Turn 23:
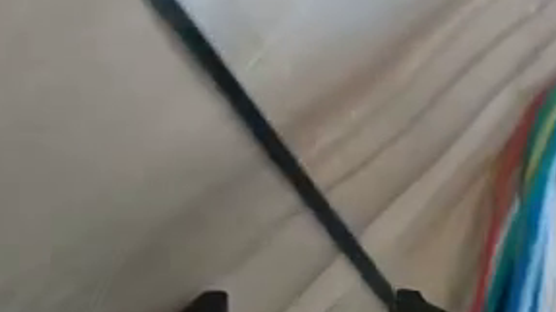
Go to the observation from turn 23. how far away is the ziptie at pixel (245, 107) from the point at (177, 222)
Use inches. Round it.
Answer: 1 in
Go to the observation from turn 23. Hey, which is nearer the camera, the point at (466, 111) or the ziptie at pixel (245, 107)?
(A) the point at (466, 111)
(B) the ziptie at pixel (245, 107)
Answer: (B)
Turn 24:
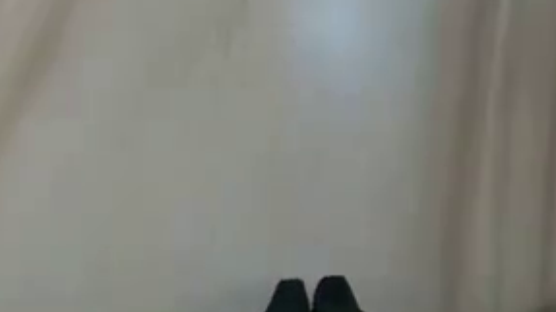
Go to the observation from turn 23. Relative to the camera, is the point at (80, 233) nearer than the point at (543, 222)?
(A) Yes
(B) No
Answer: (A)
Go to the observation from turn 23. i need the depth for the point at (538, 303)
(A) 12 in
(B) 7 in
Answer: (B)
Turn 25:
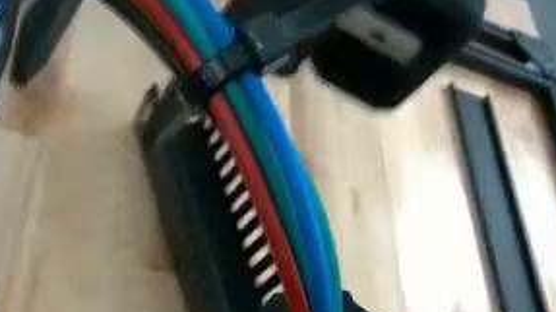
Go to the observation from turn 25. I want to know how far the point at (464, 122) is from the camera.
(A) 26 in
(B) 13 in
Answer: (A)
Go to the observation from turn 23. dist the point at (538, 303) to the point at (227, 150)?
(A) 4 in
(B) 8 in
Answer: (A)
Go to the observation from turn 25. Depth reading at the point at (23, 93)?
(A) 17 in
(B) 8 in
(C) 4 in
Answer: (A)
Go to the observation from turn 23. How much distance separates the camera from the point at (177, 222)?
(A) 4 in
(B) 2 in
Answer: (A)
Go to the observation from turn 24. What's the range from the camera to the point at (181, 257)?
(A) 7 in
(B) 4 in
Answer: (B)
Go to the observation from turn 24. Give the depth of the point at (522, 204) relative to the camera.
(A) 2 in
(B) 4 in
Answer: (B)
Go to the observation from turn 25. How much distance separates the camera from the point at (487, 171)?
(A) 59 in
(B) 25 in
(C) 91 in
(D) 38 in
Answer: (B)
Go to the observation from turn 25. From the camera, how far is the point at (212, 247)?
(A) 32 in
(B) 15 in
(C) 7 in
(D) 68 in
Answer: (B)
